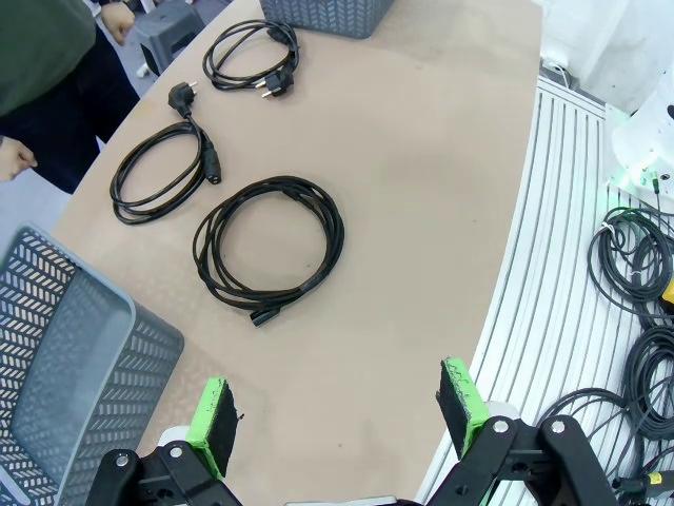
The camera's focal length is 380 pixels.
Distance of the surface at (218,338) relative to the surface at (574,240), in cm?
Somewhere around 58.9 cm.
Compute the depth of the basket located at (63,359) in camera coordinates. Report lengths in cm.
I'd estimate 39.3 cm.
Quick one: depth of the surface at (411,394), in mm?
Around 376 mm.
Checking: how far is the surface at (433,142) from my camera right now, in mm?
It's 481 mm away.
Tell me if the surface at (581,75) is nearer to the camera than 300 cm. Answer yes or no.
yes
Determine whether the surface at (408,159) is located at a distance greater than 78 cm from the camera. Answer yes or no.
no
